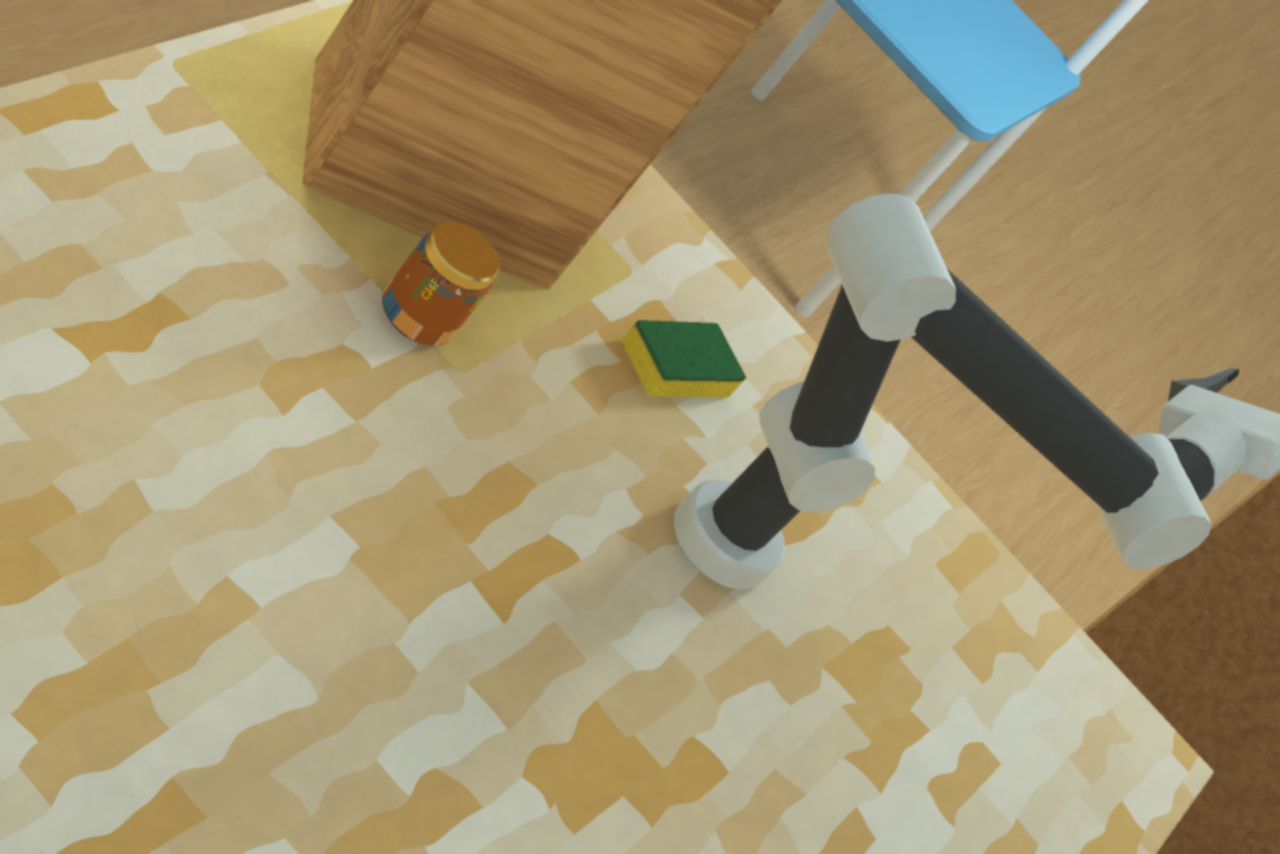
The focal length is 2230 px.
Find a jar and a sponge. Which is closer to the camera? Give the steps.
Jar: at (441, 283), depth ≈ 196.9 cm
Sponge: at (683, 359), depth ≈ 217.6 cm
Comparison: 196.9 < 217.6
Closer to the camera: jar
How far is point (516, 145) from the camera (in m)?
2.044
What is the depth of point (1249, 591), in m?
2.931
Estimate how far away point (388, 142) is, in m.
2.037
